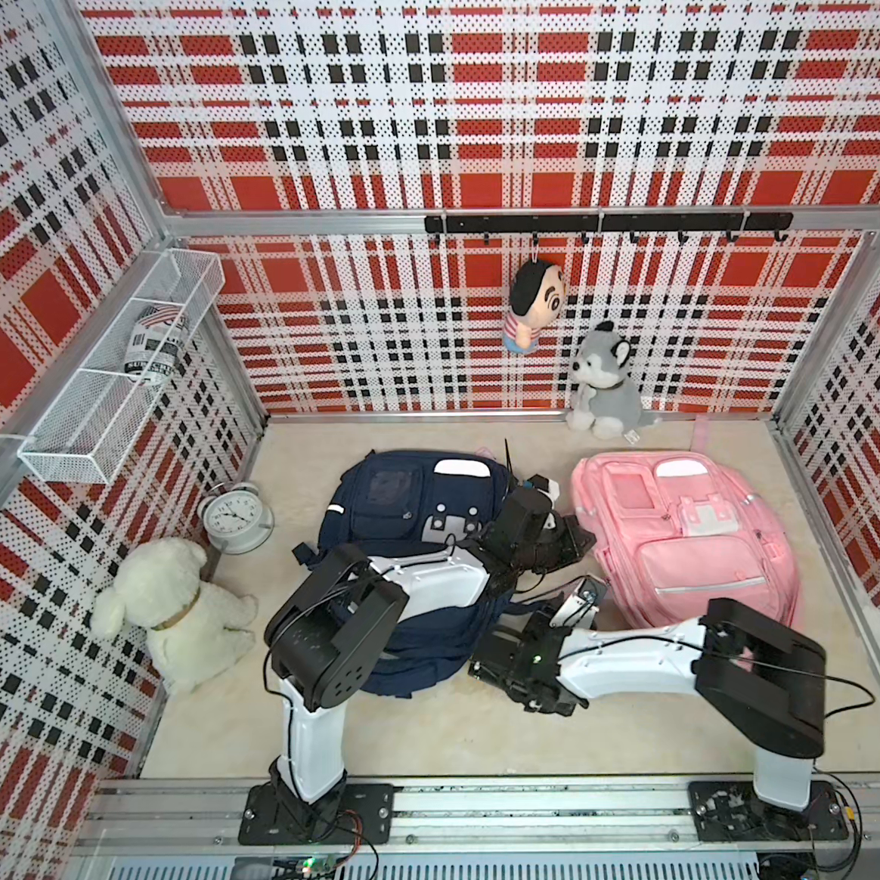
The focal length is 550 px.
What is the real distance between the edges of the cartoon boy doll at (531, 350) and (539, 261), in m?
0.151
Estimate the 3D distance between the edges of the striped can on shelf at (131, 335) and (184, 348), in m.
0.069
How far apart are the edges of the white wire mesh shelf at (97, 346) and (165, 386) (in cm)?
10.7
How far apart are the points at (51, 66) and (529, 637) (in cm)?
98.4
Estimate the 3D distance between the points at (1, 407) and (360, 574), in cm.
47.1
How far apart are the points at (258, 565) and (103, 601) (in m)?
0.277
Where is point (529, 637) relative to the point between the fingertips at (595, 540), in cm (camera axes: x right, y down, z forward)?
-11.3, 12.5, -10.8
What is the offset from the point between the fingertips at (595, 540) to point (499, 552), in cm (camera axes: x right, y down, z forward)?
-15.7, -0.5, -15.7
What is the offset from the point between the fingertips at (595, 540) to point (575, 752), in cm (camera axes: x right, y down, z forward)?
-4.5, 29.7, -9.5
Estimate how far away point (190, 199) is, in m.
0.896
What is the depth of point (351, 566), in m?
0.533
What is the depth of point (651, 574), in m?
0.887
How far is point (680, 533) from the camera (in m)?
0.970
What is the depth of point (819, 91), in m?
0.790
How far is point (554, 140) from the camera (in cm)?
83.7
